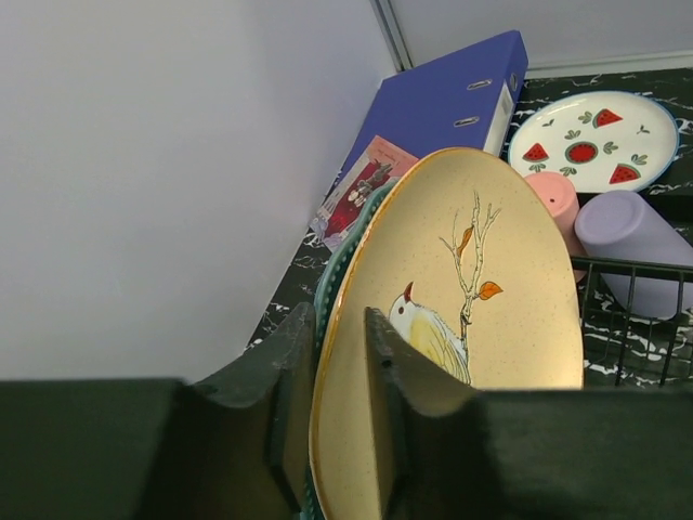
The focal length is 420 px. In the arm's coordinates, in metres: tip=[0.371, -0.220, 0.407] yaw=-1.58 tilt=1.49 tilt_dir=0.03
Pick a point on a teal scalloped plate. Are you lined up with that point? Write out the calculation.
Teal scalloped plate: pixel (330, 281)
Spot straight below the gripper: (342, 318)
Offset right in the image ≈ -0.001 m
Offset up in the image ≈ 0.011 m
Image right, in the arm's axes = (cos(yaw), sin(yaw)) = (cos(-1.58), sin(-1.58)) = (-0.009, -1.000)
Image up, in the arm's axes = (-sin(yaw), cos(yaw)) = (1.000, -0.009)
Move = offset right × image right + offset up × image up = -0.001 × (-0.009, -1.000) + 0.011 × (1.000, -0.009) = (0.011, 0.001) m
Goal = tip + move = (0.371, -0.220) + (0.011, 0.001) = (0.382, -0.219) m
Distance to move = √(0.011² + 0.001²) = 0.011 m
Lined up (within 0.02 m)? 0.011 < 0.02, so yes
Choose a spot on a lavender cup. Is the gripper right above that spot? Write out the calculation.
Lavender cup: pixel (617, 224)
Spot straight below the gripper: (342, 318)
Offset right in the image ≈ 0.155 m
Offset up in the image ≈ 0.178 m
Image right, in the arm's axes = (cos(yaw), sin(yaw)) = (cos(-1.58), sin(-1.58)) = (-0.009, -1.000)
Image up, in the arm's axes = (-sin(yaw), cos(yaw)) = (1.000, -0.009)
Move = offset right × image right + offset up × image up = 0.155 × (-0.009, -1.000) + 0.178 × (1.000, -0.009) = (0.177, -0.157) m
Goal = tip + move = (0.371, -0.220) + (0.177, -0.157) = (0.548, -0.377) m
Distance to move = √(0.177² + (-0.157)²) = 0.237 m
Lined up (within 0.02 m)? 0.237 ≥ 0.02, so no
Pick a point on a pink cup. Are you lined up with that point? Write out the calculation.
Pink cup: pixel (552, 186)
Spot straight below the gripper: (342, 318)
Offset right in the image ≈ 0.116 m
Offset up in the image ≈ 0.236 m
Image right, in the arm's axes = (cos(yaw), sin(yaw)) = (cos(-1.58), sin(-1.58)) = (-0.009, -1.000)
Image up, in the arm's axes = (-sin(yaw), cos(yaw)) = (1.000, -0.009)
Move = offset right × image right + offset up × image up = 0.116 × (-0.009, -1.000) + 0.236 × (1.000, -0.009) = (0.235, -0.118) m
Goal = tip + move = (0.371, -0.220) + (0.235, -0.118) = (0.606, -0.338) m
Distance to move = √(0.235² + (-0.118)²) = 0.263 m
Lined up (within 0.02 m)? 0.263 ≥ 0.02, so no
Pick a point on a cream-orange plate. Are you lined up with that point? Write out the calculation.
Cream-orange plate: pixel (460, 257)
Spot straight below the gripper: (342, 318)
Offset right in the image ≈ 0.036 m
Offset up in the image ≈ 0.056 m
Image right, in the arm's axes = (cos(yaw), sin(yaw)) = (cos(-1.58), sin(-1.58)) = (-0.009, -1.000)
Image up, in the arm's axes = (-sin(yaw), cos(yaw)) = (1.000, -0.009)
Move = offset right × image right + offset up × image up = 0.036 × (-0.009, -1.000) + 0.056 × (1.000, -0.009) = (0.056, -0.037) m
Goal = tip + move = (0.371, -0.220) + (0.056, -0.037) = (0.427, -0.257) m
Distance to move = √(0.056² + (-0.037)²) = 0.067 m
Lined up (within 0.02 m)? 0.067 ≥ 0.02, so no
